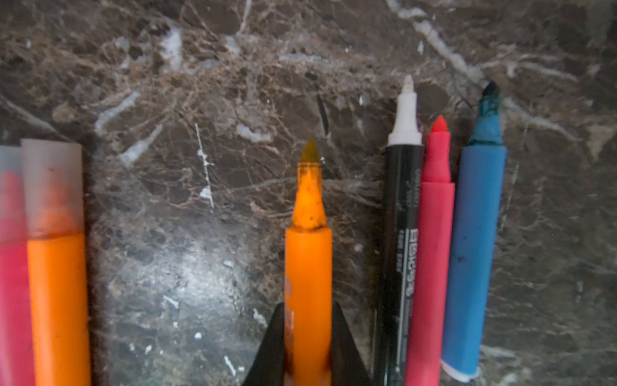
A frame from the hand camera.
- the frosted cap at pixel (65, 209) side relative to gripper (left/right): left
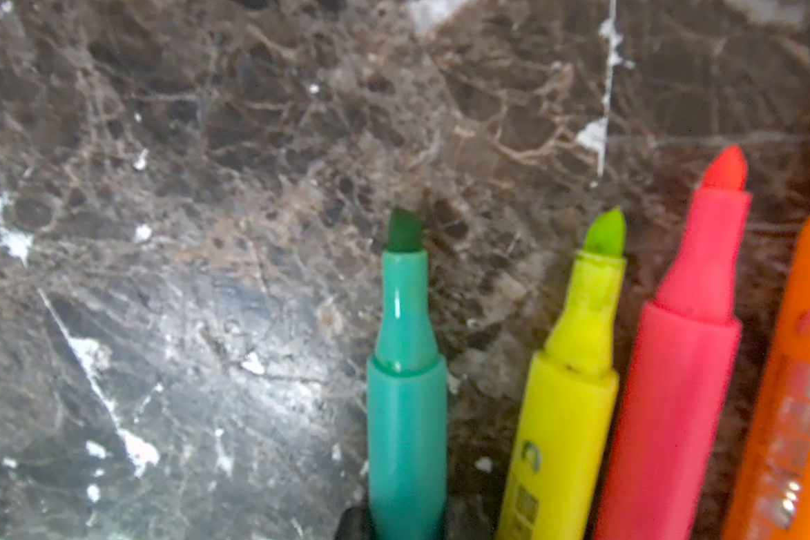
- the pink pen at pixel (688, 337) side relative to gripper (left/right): right
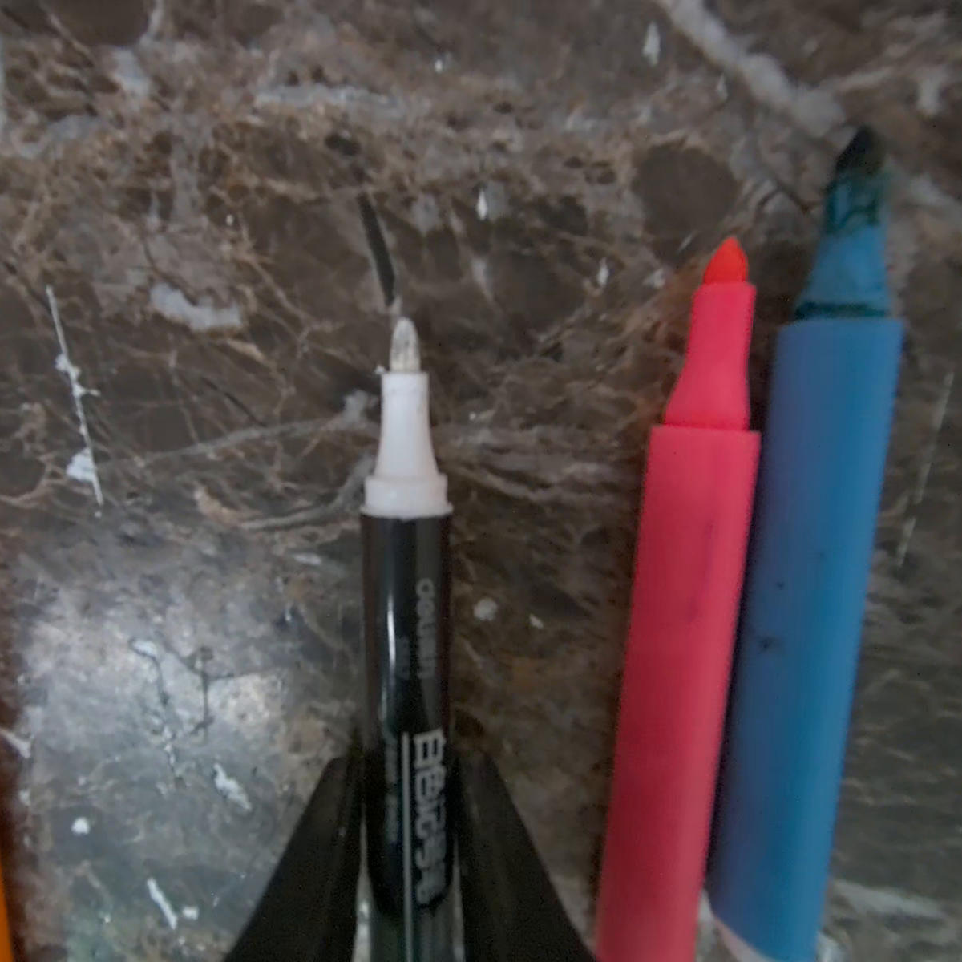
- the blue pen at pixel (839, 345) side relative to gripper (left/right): right
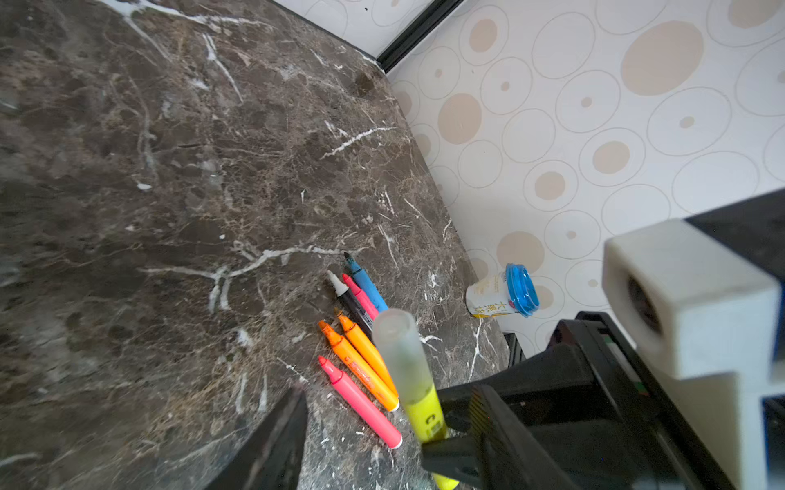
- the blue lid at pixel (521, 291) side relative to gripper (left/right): right
